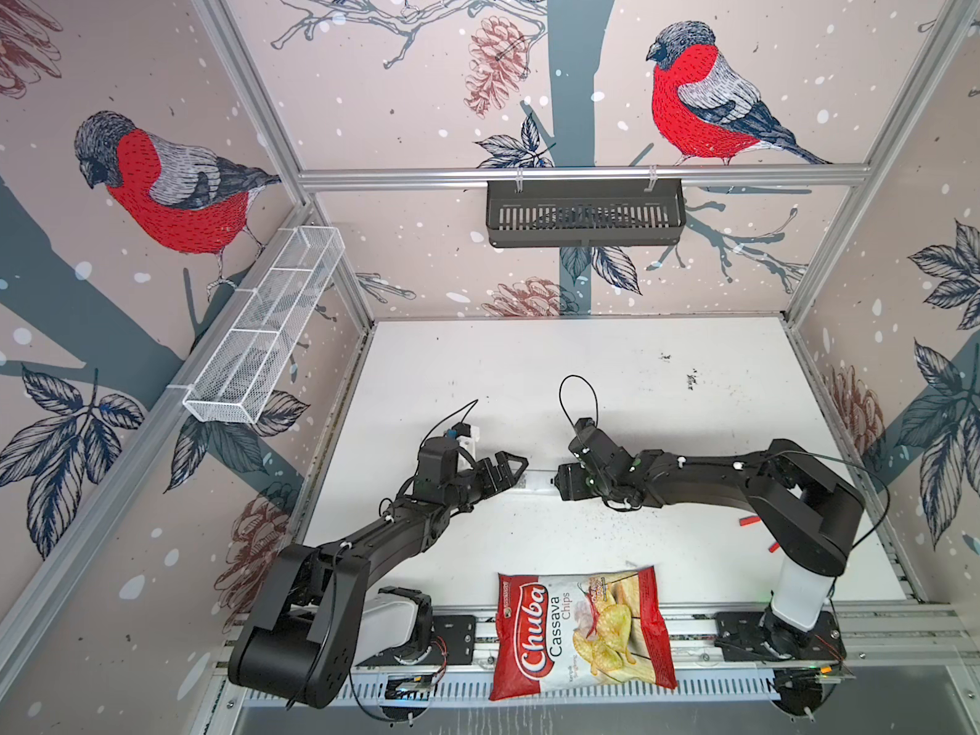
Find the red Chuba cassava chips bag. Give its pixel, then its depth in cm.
(561, 631), 71.3 cm
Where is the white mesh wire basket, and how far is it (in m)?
(234, 384), 0.720 m
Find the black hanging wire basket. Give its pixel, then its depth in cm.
(520, 217), 97.0 cm
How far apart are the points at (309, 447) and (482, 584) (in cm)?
53.1
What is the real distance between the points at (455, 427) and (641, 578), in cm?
43.2
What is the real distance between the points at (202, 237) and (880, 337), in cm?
128.2
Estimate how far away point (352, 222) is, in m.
1.081
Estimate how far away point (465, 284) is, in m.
1.214
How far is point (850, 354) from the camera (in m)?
1.082
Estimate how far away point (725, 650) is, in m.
0.727
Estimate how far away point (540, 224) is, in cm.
109.2
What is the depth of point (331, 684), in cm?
42.6
